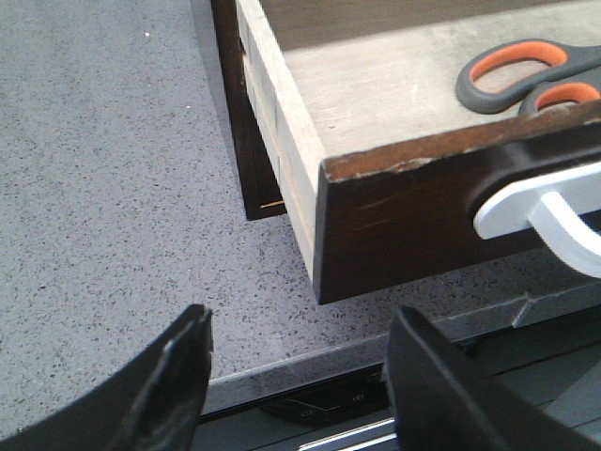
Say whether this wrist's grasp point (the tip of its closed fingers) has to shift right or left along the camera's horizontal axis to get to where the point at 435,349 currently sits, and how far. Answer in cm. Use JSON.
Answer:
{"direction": "right", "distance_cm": 2.7}

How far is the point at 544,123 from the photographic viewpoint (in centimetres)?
14.4

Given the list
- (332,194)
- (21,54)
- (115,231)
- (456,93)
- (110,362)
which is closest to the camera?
(332,194)

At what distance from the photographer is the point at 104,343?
300mm

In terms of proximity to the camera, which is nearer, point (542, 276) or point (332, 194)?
point (332, 194)

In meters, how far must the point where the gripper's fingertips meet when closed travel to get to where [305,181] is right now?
0.062

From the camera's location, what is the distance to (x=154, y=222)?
14.37 inches

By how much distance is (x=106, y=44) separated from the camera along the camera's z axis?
0.538 meters

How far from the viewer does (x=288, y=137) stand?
0.177m

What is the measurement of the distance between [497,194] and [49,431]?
0.466ft

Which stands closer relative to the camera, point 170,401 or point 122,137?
point 170,401

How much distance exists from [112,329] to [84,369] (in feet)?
0.093

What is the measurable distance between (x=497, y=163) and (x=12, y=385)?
300 millimetres

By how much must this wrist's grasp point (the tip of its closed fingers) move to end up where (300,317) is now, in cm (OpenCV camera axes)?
(0.0, 4.1, 19.4)

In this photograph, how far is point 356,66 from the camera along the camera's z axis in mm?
286

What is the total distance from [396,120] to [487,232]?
10.9cm

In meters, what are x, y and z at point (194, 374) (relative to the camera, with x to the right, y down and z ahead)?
(-0.022, 0.034, 0.095)

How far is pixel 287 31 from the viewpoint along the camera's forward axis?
29.4 cm

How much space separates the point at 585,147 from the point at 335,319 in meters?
0.195

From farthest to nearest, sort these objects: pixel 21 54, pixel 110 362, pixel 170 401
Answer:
pixel 21 54 > pixel 110 362 > pixel 170 401

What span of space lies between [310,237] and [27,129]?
0.380 m

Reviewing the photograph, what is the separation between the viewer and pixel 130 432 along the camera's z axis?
2.51 inches

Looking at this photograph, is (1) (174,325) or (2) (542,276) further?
(2) (542,276)

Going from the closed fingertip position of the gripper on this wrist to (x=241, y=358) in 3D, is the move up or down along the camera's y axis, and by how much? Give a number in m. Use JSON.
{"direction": "down", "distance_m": 0.062}

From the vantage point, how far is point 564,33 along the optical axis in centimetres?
30.6

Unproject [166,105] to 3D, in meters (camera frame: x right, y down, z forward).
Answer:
(-0.134, -0.100, 0.462)

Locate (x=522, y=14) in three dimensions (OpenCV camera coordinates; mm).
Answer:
(150, -130, 317)
